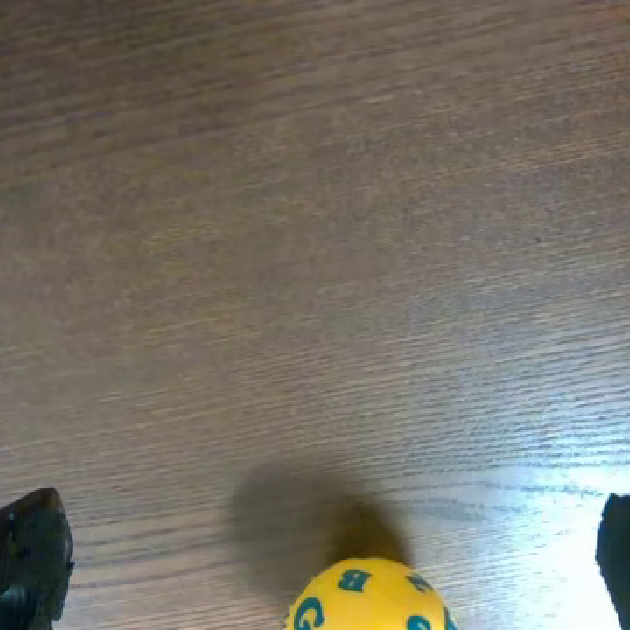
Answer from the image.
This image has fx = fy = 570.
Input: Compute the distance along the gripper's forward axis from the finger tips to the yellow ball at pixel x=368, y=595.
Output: 0.064 meters
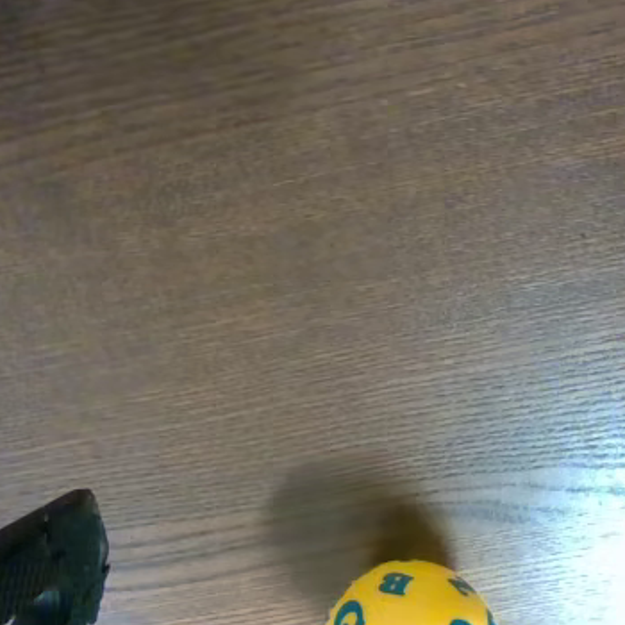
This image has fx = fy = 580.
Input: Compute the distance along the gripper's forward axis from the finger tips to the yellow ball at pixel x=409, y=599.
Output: 0.064 meters
